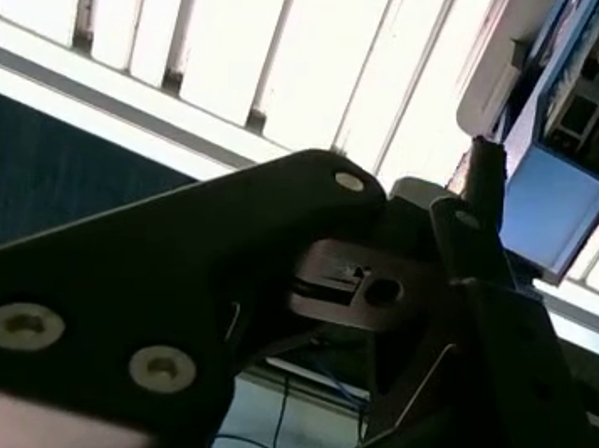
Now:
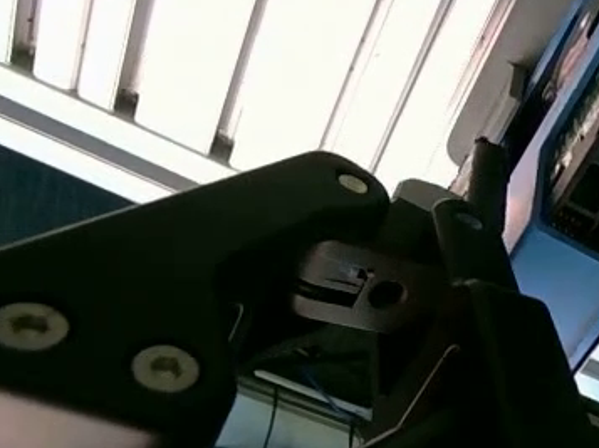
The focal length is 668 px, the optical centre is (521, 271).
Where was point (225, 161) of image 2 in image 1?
[259, 133]
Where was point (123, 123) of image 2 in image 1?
[170, 99]
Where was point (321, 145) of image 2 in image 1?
[344, 114]
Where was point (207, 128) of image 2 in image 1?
[242, 104]
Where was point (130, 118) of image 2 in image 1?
[175, 94]
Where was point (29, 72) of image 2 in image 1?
[87, 54]
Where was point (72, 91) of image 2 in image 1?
[125, 70]
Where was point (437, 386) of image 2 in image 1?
on the gripper
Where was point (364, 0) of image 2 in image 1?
out of view
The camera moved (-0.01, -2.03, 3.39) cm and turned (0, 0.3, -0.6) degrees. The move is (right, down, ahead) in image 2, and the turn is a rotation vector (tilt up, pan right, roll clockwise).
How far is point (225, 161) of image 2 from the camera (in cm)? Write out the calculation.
Match in image 1: (259, 133)
Lens distortion: small
Corrected for the turn = (259, 133) rotated by (0, -0.3, 0.6) degrees = (256, 130)
Shift in x = 256 - 225 = 31 px
Pixels from centre = 256 - 521 = -265 px
Depth = (focal length · move right - pixels from centre · move ahead) / shift = (668 · (-0.01) - (-265) · 3.39) / 31 = (-6.68 - (-898.35)) / 31 = 891.67 / 31 = 28.8 cm
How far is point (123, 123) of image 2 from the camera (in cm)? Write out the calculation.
Match in image 1: (170, 99)
Lens distortion: small
Corrected for the turn = (170, 99) rotated by (0, -0.3, 0.6) degrees = (167, 95)
Shift in x = 167 - 123 = 44 px
Pixels from centre = 167 - 521 = -354 px
Depth = (focal length · move right - pixels from centre · move ahead) / shift = (668 · (-0.01) - (-354) · 3.39) / 44 = (-6.68 - (-1200.06)) / 44 = 1193.38 / 44 = 27.1 cm
